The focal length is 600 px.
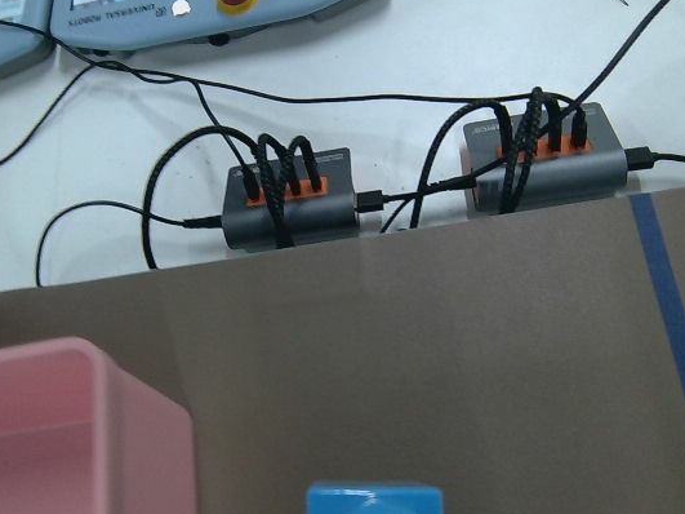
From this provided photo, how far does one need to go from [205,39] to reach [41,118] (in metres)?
0.179

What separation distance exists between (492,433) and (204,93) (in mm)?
400

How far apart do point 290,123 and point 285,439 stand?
29.6cm

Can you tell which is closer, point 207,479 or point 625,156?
point 207,479

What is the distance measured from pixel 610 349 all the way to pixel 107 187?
0.435m

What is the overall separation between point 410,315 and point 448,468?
0.083m

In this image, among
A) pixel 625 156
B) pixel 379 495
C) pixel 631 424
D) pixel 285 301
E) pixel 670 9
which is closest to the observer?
pixel 379 495

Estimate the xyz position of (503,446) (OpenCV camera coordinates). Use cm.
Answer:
(8.3, 9.7, 30.7)

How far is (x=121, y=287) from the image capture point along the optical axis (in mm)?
370

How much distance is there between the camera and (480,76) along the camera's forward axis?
1.667 feet

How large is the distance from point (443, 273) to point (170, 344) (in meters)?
0.166

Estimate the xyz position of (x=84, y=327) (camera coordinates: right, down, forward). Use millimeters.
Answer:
(-159, 43, 361)

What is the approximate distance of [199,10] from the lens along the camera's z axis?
20.82 inches

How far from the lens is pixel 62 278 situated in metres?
0.516

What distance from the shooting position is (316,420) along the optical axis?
12.86 inches

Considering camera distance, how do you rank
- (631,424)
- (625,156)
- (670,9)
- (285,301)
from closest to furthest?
1. (631,424)
2. (285,301)
3. (625,156)
4. (670,9)

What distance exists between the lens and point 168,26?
53.2 centimetres

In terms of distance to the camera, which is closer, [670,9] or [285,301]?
[285,301]

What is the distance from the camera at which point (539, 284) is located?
0.333 metres

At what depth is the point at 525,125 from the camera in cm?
39.3

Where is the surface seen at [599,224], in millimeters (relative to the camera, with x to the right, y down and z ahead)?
(143, -18, 339)

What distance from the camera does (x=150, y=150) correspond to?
54.6cm
